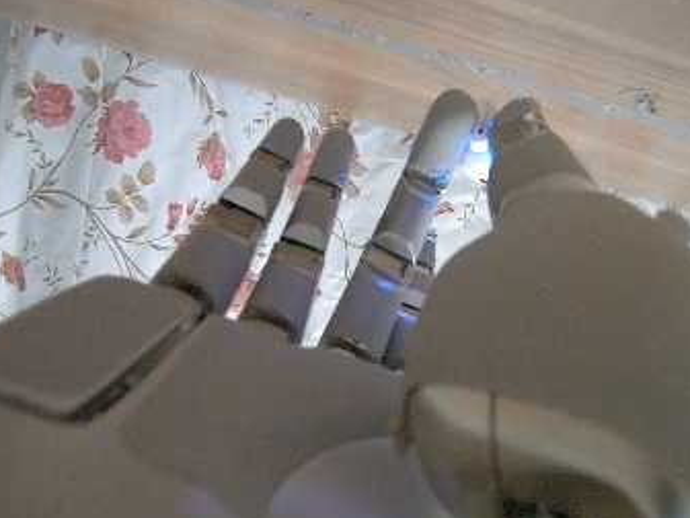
Between the spot at pixel <333, 72> and the floral cloth at <105, 144>, the more distant from the lens is the floral cloth at <105, 144>.
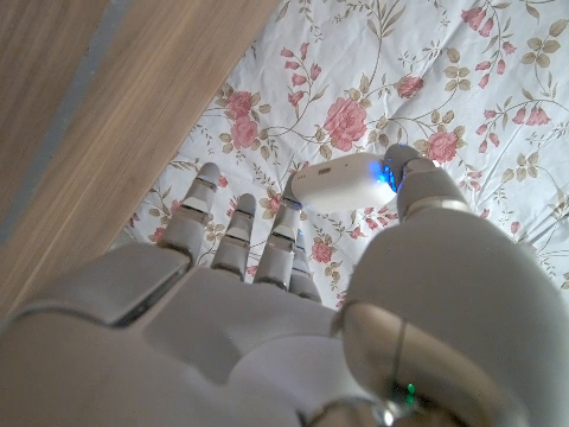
Between the spot at pixel <173, 118> and the small white case at <339, 183>, the more distant from the lens is the spot at pixel <173, 118>.
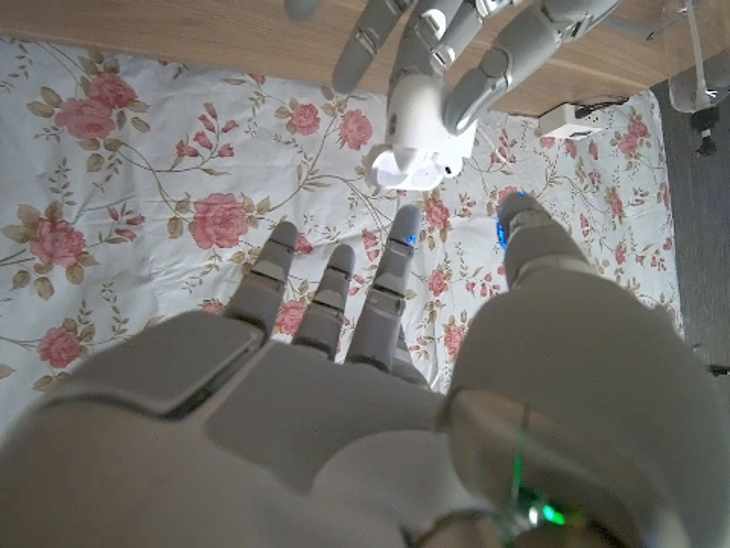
Between the spot at pixel <241, 58> and the spot at pixel <618, 119>, the more distant from the lens is the spot at pixel <618, 119>.
